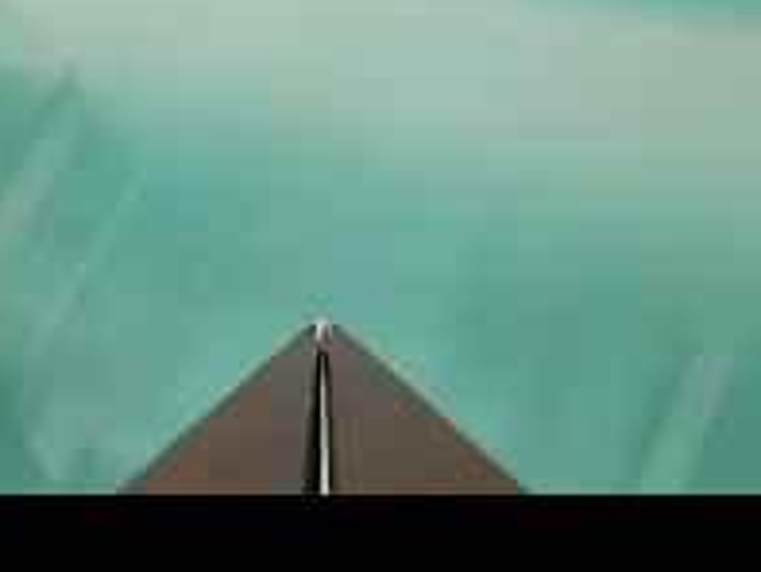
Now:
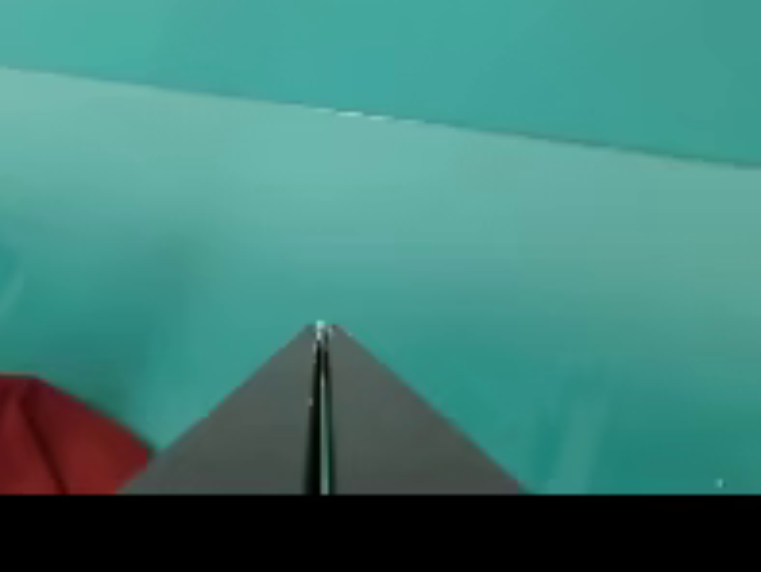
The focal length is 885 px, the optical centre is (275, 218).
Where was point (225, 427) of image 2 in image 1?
on the gripper
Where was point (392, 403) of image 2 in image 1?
on the gripper
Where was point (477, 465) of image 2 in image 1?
on the gripper
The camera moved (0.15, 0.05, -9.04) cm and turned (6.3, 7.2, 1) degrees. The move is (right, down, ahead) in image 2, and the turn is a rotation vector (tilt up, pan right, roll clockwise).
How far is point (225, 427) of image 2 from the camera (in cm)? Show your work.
Same point in image 1: it moves with the camera, so can't triangulate
Depth ≈ 11.9 cm
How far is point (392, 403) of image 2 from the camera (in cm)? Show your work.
Same point in image 1: it moves with the camera, so can't triangulate
Depth ≈ 13.0 cm
